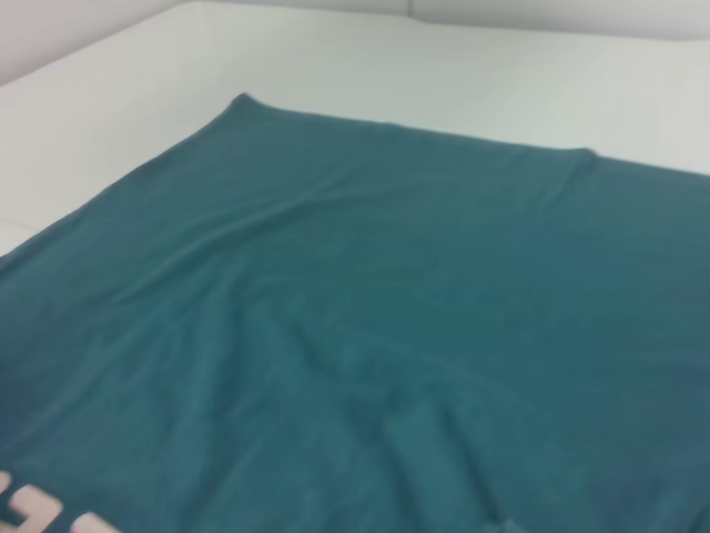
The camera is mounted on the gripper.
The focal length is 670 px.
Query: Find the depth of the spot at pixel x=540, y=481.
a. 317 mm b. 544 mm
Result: a
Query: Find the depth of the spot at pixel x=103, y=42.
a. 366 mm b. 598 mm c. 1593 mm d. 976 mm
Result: d
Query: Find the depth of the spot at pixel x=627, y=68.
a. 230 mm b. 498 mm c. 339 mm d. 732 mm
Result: d
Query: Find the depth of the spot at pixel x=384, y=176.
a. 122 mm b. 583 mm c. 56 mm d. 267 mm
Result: b
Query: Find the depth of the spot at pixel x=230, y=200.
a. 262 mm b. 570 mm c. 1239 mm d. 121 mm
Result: b
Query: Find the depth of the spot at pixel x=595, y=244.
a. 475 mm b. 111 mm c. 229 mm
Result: a
